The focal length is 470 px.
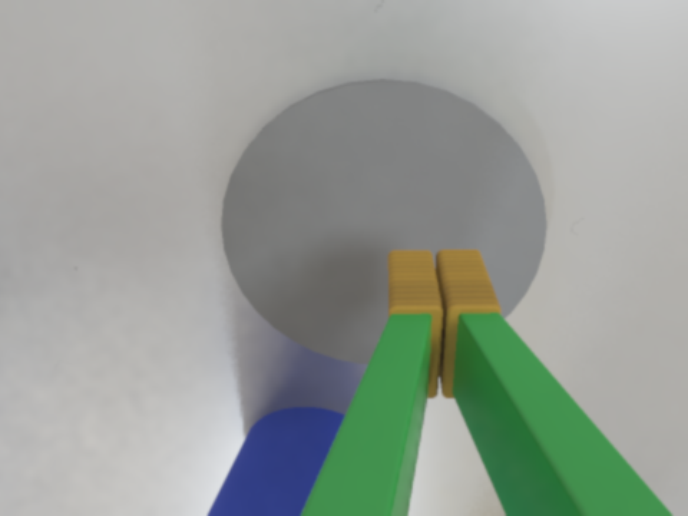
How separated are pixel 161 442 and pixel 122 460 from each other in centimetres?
2.4

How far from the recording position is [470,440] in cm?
19.0

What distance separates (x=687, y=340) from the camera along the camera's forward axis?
0.154 meters

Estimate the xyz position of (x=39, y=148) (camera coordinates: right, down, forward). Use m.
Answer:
(-0.083, -0.030, 0.137)

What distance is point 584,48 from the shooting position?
11.0cm

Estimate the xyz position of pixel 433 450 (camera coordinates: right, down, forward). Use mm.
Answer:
(38, 81, 195)

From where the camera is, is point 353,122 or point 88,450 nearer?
point 353,122

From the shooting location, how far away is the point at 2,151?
5.44 inches

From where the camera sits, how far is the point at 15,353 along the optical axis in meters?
0.181

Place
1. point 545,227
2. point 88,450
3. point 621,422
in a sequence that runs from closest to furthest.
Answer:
point 545,227 < point 621,422 < point 88,450

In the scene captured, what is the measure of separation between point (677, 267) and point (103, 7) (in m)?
0.173

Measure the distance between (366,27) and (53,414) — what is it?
0.624 feet

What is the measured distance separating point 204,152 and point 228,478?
0.113 metres

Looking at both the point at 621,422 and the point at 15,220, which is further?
the point at 621,422

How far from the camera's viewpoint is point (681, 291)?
0.144 m

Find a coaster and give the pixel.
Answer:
(371, 201)

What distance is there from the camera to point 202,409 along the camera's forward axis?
0.627 feet

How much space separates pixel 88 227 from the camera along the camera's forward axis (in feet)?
0.490
